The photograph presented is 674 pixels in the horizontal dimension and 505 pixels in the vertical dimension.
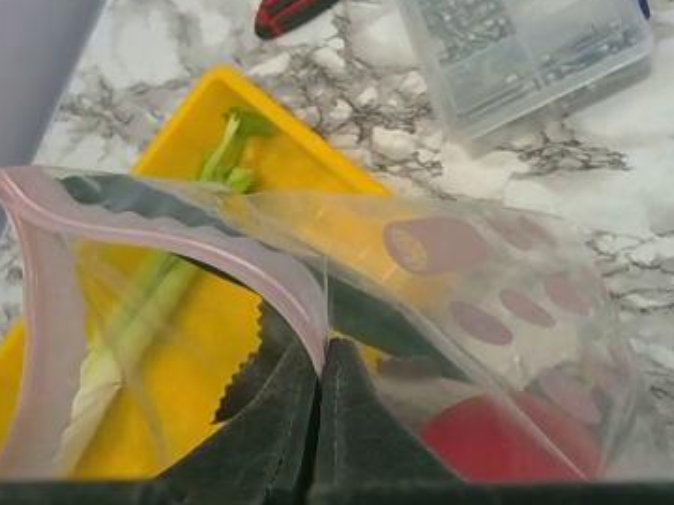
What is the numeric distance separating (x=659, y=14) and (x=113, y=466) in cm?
50.3

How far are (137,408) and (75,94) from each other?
0.338m

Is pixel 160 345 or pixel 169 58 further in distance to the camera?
pixel 169 58

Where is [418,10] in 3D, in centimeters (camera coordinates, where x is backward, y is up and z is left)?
(-52.7, 17.4, -5.9)

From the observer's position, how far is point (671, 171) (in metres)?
0.430

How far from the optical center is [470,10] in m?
0.511

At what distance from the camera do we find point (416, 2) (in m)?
0.529

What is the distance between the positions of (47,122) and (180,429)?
40.9 centimetres

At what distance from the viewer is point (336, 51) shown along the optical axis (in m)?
0.583

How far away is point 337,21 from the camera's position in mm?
592

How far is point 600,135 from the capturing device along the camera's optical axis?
45.8 centimetres

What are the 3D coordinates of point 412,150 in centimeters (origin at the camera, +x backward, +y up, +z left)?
(-52.2, 7.2, -5.4)

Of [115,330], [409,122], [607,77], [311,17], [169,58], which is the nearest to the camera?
[607,77]

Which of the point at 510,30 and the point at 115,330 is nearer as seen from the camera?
the point at 510,30

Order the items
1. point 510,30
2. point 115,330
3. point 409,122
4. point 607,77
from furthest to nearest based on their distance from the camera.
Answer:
point 115,330 → point 409,122 → point 510,30 → point 607,77

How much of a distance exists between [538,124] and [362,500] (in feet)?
1.559

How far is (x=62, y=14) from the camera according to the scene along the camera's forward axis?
2.555 ft

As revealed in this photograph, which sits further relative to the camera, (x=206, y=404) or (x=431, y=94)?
(x=206, y=404)

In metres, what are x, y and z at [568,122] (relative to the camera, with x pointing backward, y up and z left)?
(-0.471, 0.084, -0.149)

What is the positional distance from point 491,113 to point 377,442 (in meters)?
0.394

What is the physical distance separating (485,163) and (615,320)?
0.137 meters

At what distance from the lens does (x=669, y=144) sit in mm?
435

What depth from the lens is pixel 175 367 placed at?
56.4cm
